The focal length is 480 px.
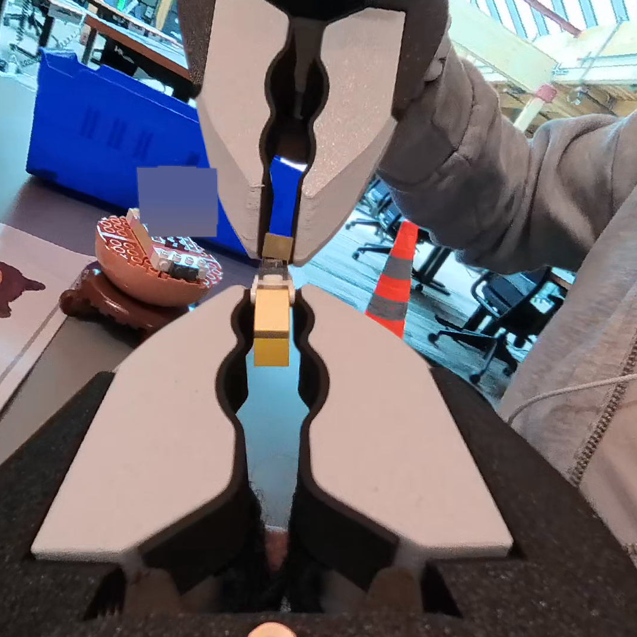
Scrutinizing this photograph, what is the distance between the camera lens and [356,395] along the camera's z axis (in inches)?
3.53

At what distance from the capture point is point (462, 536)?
0.07 m

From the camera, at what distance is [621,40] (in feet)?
17.42

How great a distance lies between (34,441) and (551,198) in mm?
382

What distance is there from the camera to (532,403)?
27.2 centimetres

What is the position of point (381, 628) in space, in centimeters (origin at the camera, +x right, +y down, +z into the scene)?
(0.6, 3.4, 5.2)

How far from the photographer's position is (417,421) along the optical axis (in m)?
0.09

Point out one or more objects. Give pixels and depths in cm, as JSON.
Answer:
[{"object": "small white-and-gold brick assembly", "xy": [271, 311], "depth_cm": 11.6}]

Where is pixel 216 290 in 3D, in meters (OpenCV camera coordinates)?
(-0.091, -0.023, 0.408)

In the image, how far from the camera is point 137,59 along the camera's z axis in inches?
66.62

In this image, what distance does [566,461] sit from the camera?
23.5 centimetres

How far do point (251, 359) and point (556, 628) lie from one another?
0.29 meters

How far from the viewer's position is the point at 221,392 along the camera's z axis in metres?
0.09
